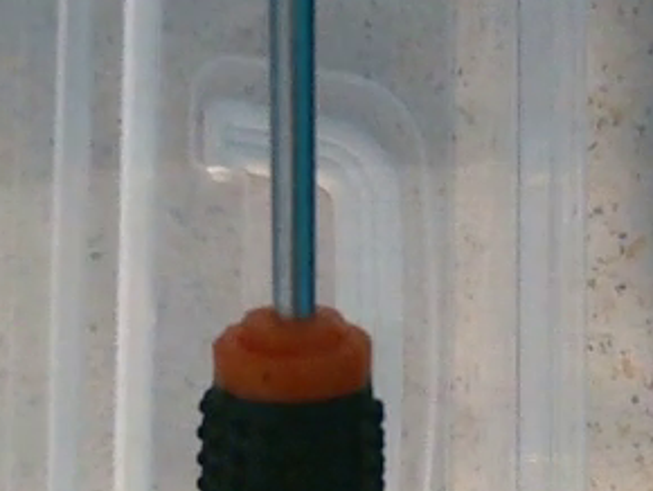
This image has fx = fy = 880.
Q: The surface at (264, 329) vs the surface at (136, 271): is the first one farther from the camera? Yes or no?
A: no
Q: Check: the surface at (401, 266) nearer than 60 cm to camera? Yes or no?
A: yes
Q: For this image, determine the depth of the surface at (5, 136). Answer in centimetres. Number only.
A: 25.2
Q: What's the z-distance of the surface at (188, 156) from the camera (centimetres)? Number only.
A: 25.2
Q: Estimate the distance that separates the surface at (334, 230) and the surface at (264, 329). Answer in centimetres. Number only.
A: 17.8
